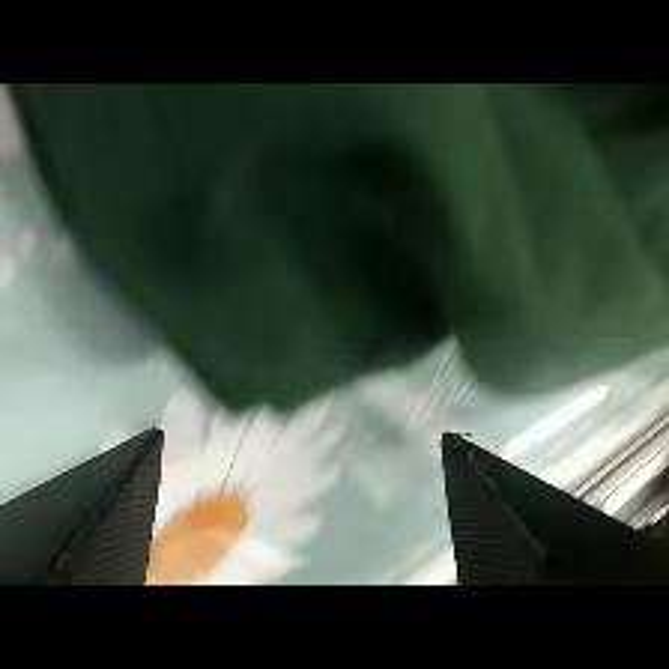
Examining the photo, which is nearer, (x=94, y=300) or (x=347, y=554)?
(x=94, y=300)

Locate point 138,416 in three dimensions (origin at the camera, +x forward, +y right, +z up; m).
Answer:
(0.187, -0.045, -0.018)

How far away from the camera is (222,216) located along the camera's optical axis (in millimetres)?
170

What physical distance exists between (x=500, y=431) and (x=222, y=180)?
23.0 centimetres

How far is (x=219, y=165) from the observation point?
16.2 cm

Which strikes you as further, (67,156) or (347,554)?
(347,554)

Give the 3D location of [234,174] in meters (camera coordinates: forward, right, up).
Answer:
(0.166, -0.018, 0.040)

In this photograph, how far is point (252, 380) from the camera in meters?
0.208

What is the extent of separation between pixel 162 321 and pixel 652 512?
1.915 ft

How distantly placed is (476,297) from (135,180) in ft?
0.487

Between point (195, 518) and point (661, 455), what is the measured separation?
46.5 centimetres

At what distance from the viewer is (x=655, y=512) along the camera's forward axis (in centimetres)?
63.0

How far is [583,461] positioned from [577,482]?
2.1cm

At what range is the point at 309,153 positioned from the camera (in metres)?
0.178

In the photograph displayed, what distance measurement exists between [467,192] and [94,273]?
125 millimetres

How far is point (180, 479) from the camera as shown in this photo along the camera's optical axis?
21.2 cm

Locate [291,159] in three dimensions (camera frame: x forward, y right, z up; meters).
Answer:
(0.175, -0.005, 0.046)

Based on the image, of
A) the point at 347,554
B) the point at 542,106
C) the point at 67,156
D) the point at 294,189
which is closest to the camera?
the point at 67,156

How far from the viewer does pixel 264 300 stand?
0.635 ft

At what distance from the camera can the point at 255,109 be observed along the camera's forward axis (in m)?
0.162

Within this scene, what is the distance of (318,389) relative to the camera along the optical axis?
0.231 metres

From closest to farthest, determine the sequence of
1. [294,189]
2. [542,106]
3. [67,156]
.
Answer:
1. [67,156]
2. [294,189]
3. [542,106]

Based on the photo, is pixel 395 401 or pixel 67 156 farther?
pixel 395 401
